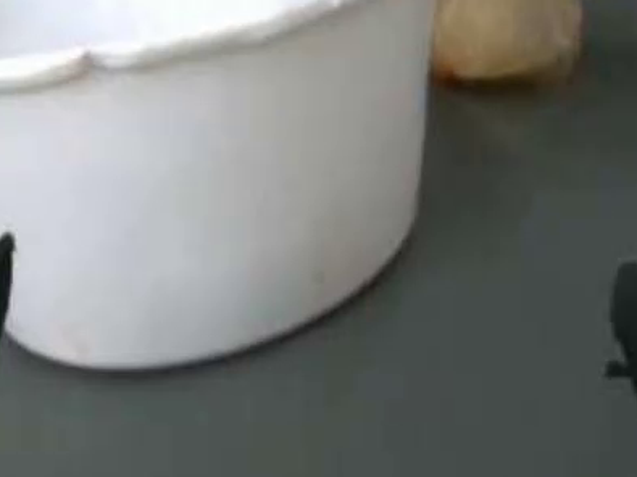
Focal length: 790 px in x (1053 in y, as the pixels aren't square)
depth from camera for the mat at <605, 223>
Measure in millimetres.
305 mm.
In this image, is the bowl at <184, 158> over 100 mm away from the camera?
Yes.
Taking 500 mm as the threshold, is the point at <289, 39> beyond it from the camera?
No.
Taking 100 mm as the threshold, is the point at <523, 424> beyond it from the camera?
Yes.
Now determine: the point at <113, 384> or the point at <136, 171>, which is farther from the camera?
The point at <113, 384>.
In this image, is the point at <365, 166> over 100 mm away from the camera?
Yes.
